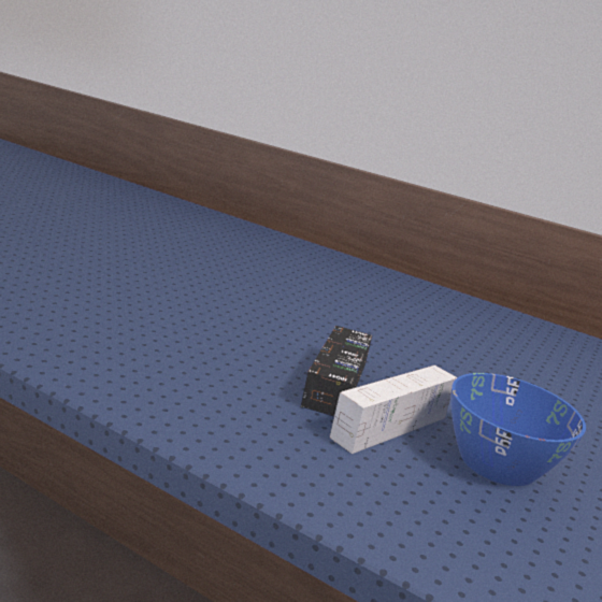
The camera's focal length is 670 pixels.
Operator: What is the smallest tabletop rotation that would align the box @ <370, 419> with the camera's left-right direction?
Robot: Approximately 42 deg
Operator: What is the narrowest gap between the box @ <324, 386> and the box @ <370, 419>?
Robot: Approximately 1.6 cm
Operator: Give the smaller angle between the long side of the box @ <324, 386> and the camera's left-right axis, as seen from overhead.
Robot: Approximately 76 deg
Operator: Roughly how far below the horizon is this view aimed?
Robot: Approximately 20 deg
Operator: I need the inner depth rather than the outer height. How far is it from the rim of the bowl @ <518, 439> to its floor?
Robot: Approximately 5.1 cm
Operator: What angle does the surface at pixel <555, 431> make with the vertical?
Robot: Approximately 21 deg
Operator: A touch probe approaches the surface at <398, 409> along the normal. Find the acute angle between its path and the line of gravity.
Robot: Approximately 90 deg
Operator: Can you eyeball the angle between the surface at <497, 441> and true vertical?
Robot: Approximately 15 deg
